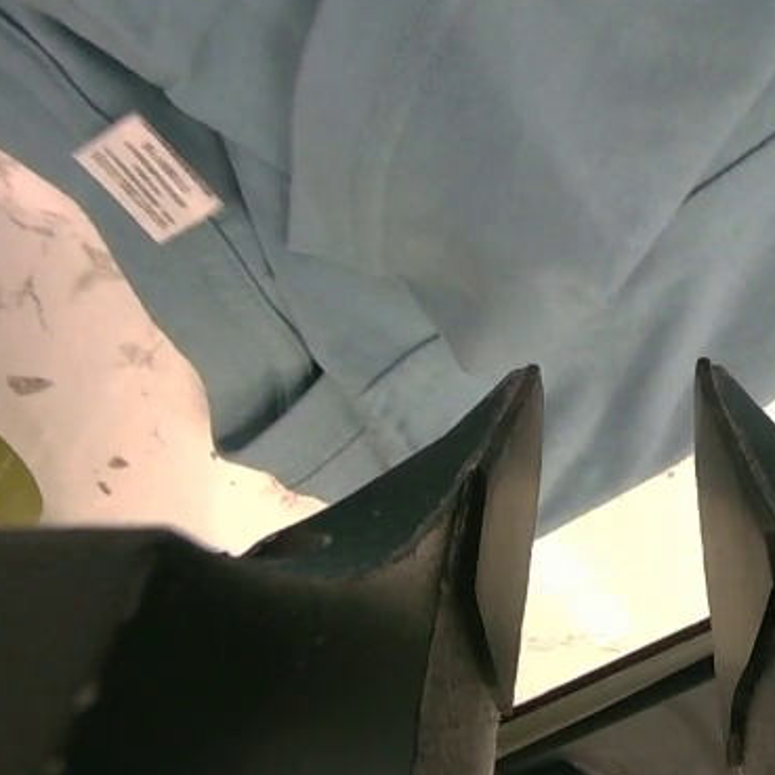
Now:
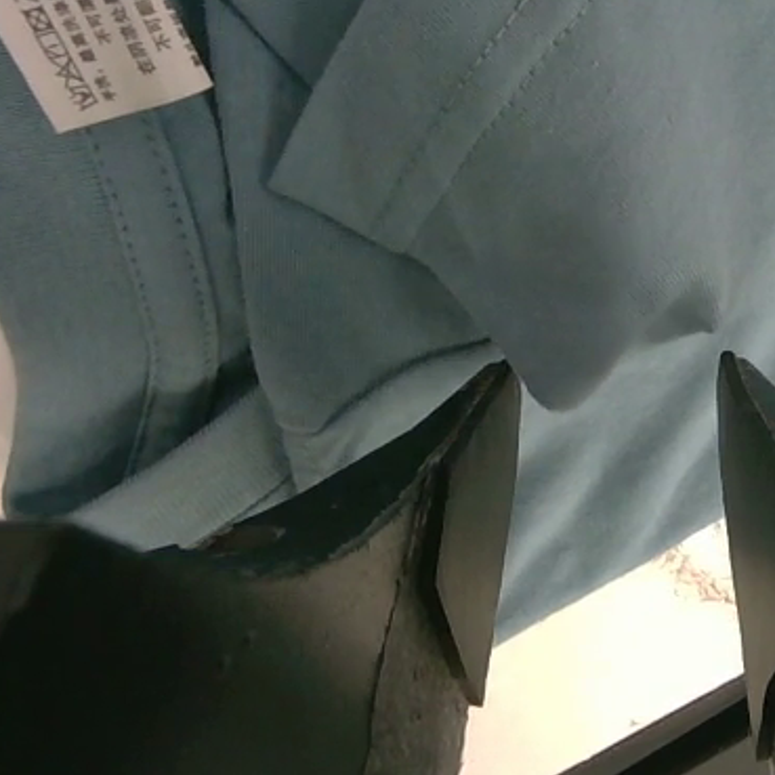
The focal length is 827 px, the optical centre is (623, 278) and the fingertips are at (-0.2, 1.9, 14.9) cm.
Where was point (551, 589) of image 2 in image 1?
[585, 491]
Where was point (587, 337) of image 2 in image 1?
[506, 325]
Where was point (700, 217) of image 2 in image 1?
[567, 229]
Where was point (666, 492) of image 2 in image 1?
[664, 417]
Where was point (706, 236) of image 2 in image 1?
[576, 242]
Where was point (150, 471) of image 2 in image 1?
[283, 420]
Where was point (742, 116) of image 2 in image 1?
[584, 147]
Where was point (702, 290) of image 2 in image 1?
[583, 282]
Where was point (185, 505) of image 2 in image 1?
[309, 440]
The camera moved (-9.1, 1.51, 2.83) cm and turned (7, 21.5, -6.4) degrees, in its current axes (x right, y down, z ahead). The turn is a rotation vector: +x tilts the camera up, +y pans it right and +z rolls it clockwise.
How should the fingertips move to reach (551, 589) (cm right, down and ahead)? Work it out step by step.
Match in image 1: (585, 491)
Lens distortion: small
With the camera's turn undone = (585, 491) rotated by (-7, -21.5, 6.4) degrees = (209, 607)
Parallax in x = 209 - 551 = -342 px
Pixels from centre = 209 - 623 = -414 px
Depth = (focal length * move right - pixels from centre * move ahead) / parallax = (827 * (-9.1) - (-414) * 2.83) / (-342) = (-7525.7 - (-1171.62)) / (-342) = -6354.08 / (-342) = 18.6 cm
Right of the camera = (x - centre x) * depth / focal length = (551 - 623) * 18.6 / 827 = -1.6 cm
Down from the camera = (y - centre y) * depth / focal length = (589 - 278) * 18.6 / 827 = 7.0 cm
From the fingertips = (right, down, depth) - fingertips = (-1.6, 7.0, 18.6) - (-0.2, 1.9, 14.9) = (-1.4, 5.1, 3.7) cm
Is that point where the fingertips would close? no
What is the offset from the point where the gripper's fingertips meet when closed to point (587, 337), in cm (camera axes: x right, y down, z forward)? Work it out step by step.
Match in image 1: (506, 325)
Lens distortion: small
With the camera's turn undone = (506, 325) rotated by (-7, -21.5, 6.4) degrees = (138, 408)
Parallax in x = 138 - 587 = -449 px
Pixels from centre = 138 - 623 = -485 px
Depth = (focal length * move right - pixels from centre * move ahead) / parallax = (827 * (-9.1) - (-485) * 2.83) / (-449) = (-7525.7 - (-1372.55)) / (-449) = -6153.15 / (-449) = 13.7 cm
Right of the camera = (x - centre x) * depth / focal length = (587 - 623) * 13.7 / 827 = -0.6 cm
Down from the camera = (y - centre y) * depth / focal length = (337 - 278) * 13.7 / 827 = 1.0 cm
From the fingertips = (right, down, depth) - fingertips = (-0.6, 1.0, 13.7) - (-0.2, 1.9, 14.9) = (-0.4, -0.9, -1.2) cm
Is that point where the fingertips would close? maybe
